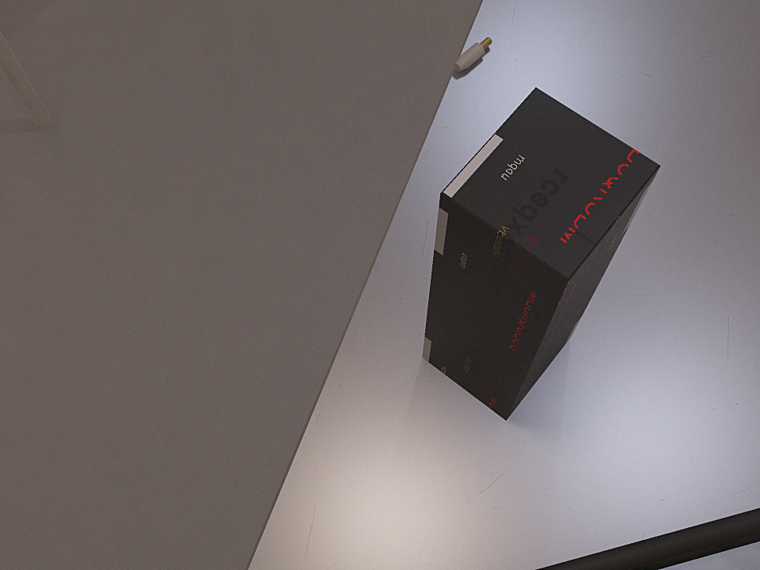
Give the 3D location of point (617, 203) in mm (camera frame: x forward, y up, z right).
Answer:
(370, 33, 97)

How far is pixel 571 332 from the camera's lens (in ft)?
1.758

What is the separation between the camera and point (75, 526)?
130.7 cm

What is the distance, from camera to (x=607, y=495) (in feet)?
1.715

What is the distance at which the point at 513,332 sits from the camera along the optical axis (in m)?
0.431

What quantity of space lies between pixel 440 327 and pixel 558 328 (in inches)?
2.83

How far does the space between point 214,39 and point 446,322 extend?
1315 mm

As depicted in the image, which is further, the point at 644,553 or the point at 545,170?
the point at 644,553

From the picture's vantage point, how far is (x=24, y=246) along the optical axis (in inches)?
58.75

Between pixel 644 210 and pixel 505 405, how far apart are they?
17.5cm

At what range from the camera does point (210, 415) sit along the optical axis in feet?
4.507

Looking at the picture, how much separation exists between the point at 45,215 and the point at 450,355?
117.5 centimetres

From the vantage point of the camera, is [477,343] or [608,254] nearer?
[608,254]

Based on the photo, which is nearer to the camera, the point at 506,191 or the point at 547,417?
the point at 506,191

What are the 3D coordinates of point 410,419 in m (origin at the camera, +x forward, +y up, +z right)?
(0.542, -0.081, 0.018)

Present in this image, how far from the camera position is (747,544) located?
50.3cm

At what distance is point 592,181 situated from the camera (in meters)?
0.374
